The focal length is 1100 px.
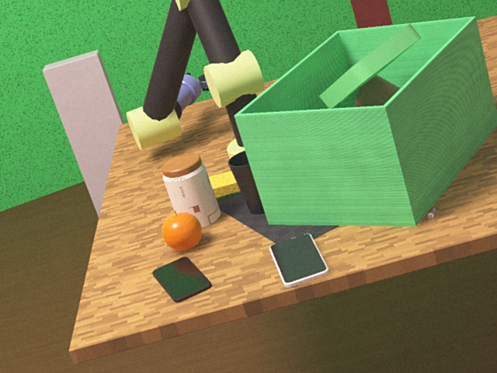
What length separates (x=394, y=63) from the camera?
7.143 feet

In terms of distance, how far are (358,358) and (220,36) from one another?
1.087 metres

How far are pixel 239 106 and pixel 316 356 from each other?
0.995 m

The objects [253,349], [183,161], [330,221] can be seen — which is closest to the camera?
[330,221]

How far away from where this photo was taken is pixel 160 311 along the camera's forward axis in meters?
1.834

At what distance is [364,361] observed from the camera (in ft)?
9.574

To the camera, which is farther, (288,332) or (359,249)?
(288,332)

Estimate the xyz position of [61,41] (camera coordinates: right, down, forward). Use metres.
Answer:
(-0.780, -0.605, 4.590)

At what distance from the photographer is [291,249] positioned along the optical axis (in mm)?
1880

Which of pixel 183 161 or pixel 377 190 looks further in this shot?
pixel 183 161

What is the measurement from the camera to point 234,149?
2.315 meters

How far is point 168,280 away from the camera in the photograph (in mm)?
1909

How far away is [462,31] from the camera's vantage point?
1.994 metres

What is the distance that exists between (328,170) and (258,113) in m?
0.157

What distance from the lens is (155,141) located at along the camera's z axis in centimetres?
245.8

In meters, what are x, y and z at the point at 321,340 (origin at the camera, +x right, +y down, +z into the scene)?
(0.203, 0.431, 3.074)

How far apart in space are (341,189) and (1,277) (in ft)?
8.237

